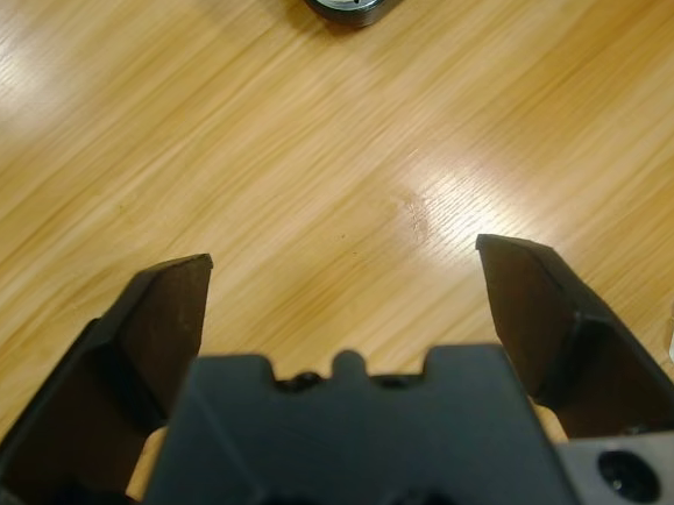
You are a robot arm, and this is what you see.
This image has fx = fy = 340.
pixel (185,339) distance to camera (cm):
10.0
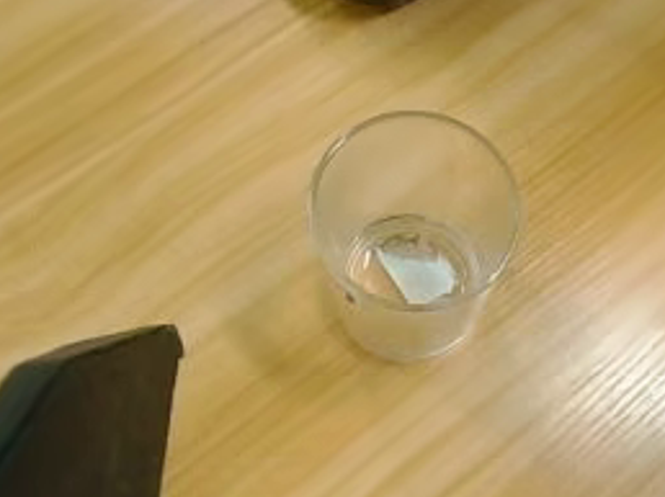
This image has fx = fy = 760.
pixel (127,101) distance to camera (cm):
37.1
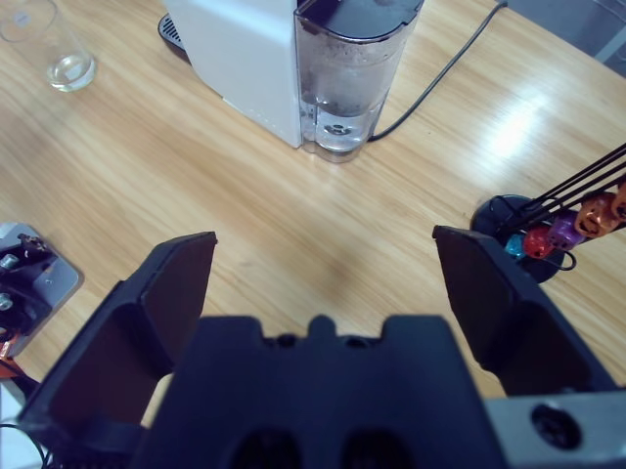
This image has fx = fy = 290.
pixel (351,292) distance to camera (cm):
32.9
